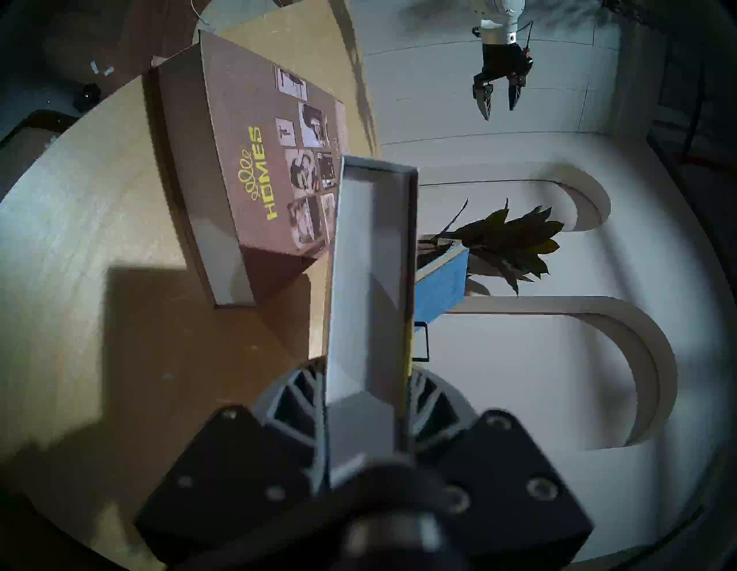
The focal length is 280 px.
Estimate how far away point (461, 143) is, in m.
2.397
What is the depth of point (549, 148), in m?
2.139
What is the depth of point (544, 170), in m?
2.133
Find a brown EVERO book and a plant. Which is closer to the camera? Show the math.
Brown EVERO book: at (259, 137), depth ≈ 18.5 cm
Plant: at (507, 248), depth ≈ 140.8 cm
Compare the depths: 18.5 < 140.8
Answer: brown EVERO book
